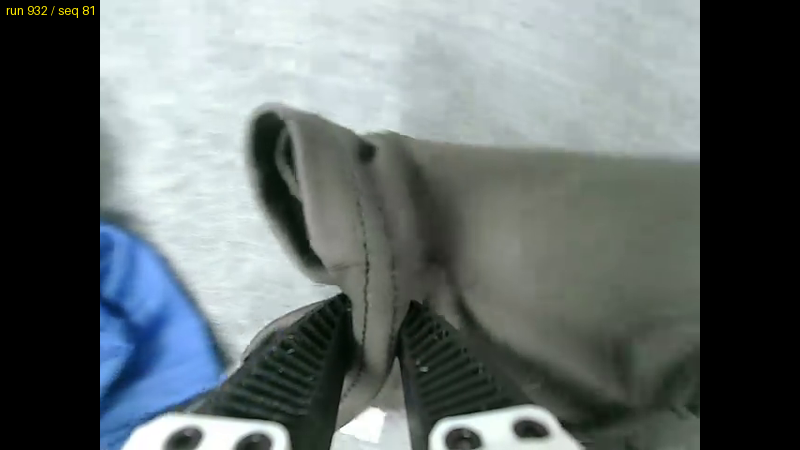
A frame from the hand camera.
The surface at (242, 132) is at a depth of 19 cm.
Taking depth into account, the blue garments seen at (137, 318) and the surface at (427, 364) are 16 cm apart.
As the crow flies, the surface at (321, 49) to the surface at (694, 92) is 16 cm.
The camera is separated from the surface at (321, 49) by 18 cm.
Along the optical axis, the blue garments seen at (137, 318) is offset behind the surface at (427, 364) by 10 cm.
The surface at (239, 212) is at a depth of 19 cm.
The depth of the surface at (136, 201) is 19 cm.
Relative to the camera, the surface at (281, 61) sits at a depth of 18 cm.
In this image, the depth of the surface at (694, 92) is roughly 18 cm.
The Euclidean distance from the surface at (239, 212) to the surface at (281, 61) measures 7 cm.
